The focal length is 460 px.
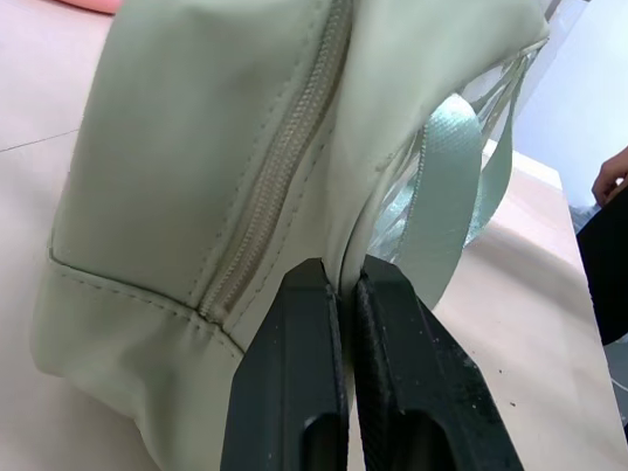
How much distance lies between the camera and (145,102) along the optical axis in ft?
0.334

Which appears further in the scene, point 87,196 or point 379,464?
point 87,196

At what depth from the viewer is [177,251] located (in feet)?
0.366

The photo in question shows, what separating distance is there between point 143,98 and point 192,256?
3.8 centimetres

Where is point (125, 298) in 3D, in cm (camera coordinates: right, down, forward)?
(-4.9, 1.6, 11.6)

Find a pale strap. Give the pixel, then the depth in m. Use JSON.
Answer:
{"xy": [443, 188], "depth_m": 0.129}

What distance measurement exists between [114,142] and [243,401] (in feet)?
0.234

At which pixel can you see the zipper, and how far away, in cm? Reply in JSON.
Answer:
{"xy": [273, 188], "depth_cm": 10.5}

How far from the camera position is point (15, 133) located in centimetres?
26.6

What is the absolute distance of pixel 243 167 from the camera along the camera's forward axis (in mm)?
105

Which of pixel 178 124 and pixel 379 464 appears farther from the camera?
pixel 178 124

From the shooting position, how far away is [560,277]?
1.336ft

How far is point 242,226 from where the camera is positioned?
10.8 centimetres

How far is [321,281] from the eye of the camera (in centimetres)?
7.7

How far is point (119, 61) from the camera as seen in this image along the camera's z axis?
0.100 meters

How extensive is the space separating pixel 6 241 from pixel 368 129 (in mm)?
186

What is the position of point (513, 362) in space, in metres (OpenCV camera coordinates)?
(0.122, 0.078, 0.281)
